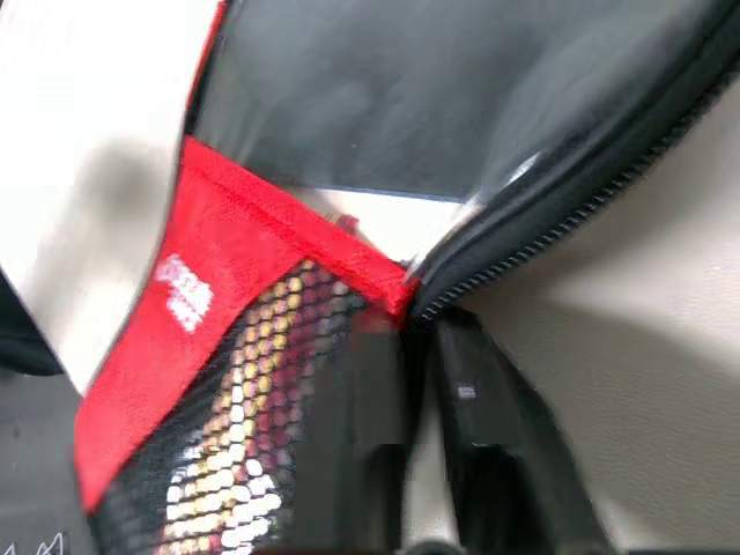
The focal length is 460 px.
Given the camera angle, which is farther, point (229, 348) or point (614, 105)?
point (229, 348)

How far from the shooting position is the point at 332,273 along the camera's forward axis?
10.1 cm

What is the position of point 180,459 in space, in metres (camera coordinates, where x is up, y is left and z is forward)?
(-0.047, 0.047, 0.117)

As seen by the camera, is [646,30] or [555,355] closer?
[646,30]

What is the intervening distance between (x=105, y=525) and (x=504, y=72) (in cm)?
15.7

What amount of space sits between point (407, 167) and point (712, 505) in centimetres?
8.7

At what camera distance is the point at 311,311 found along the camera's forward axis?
102 mm

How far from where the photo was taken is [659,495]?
8.2cm

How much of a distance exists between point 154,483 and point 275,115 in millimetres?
109

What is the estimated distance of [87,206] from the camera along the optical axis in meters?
0.244

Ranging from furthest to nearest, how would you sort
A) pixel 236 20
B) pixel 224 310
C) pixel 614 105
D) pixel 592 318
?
pixel 236 20
pixel 224 310
pixel 592 318
pixel 614 105

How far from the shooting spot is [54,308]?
24.6cm

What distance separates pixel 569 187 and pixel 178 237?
0.375 ft

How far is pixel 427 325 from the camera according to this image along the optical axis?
0.083 metres

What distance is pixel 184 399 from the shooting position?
0.122 metres

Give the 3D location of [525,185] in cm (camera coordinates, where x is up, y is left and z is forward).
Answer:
(1.5, -2.6, 7.2)

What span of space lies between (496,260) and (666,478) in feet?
0.170

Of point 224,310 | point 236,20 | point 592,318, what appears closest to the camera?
point 592,318

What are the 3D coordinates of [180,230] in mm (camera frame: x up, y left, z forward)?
(14, 57, 141)

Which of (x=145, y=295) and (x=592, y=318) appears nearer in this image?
(x=592, y=318)

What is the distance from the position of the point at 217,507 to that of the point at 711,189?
0.393 ft

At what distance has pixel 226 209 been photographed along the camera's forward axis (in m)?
0.129

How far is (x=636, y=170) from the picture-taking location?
0.069 meters
